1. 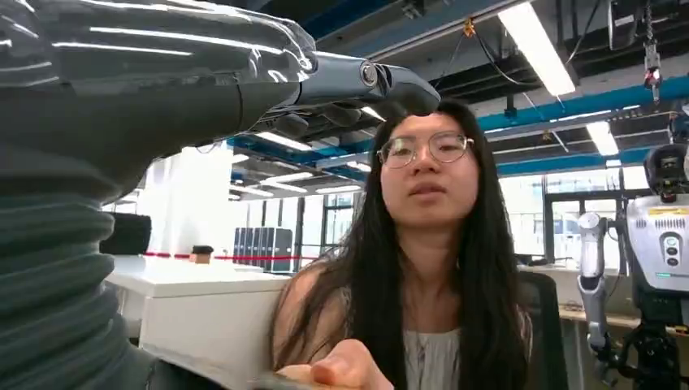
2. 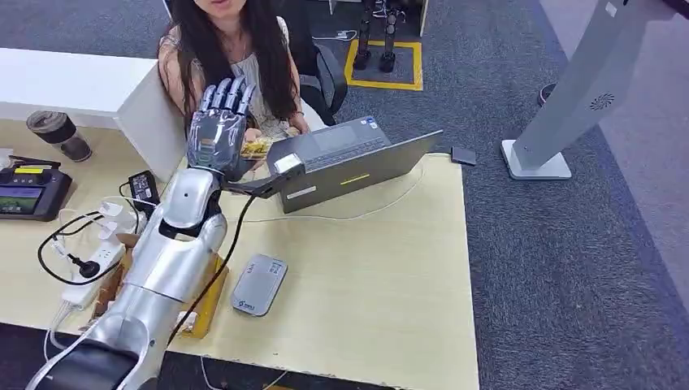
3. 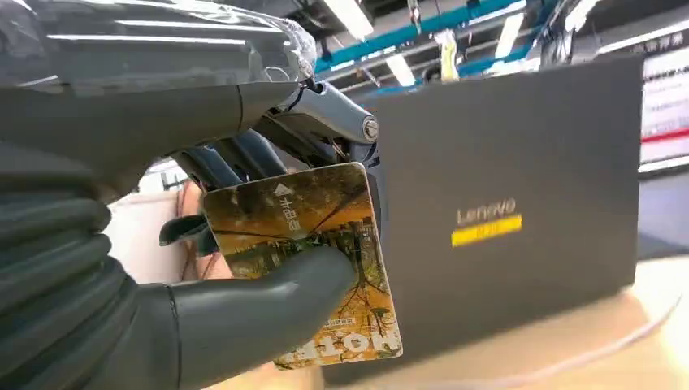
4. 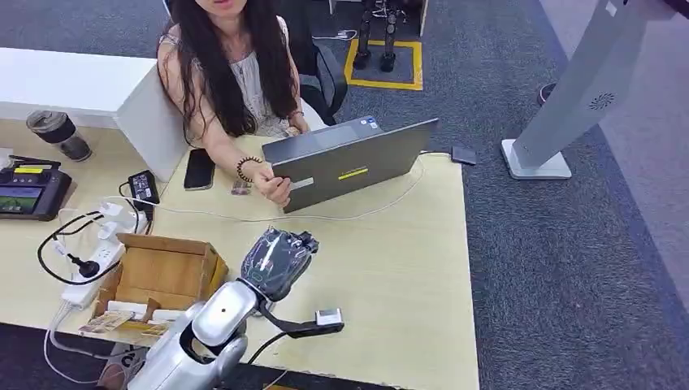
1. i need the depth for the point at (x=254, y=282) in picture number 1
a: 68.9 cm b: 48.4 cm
b
